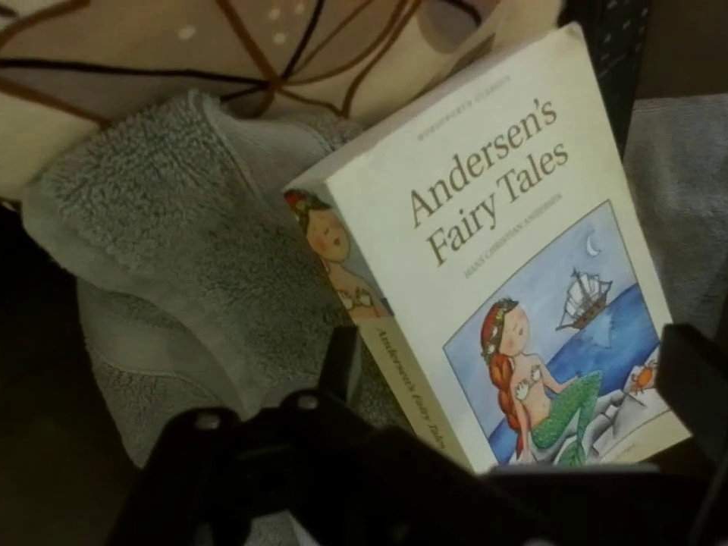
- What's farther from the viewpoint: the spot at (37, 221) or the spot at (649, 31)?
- The spot at (649, 31)
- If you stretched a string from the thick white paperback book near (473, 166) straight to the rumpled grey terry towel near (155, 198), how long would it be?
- 101 millimetres
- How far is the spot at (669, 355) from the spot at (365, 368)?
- 103 millimetres
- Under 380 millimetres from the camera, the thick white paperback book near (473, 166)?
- Yes
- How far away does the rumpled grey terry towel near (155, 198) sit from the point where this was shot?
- 165 millimetres
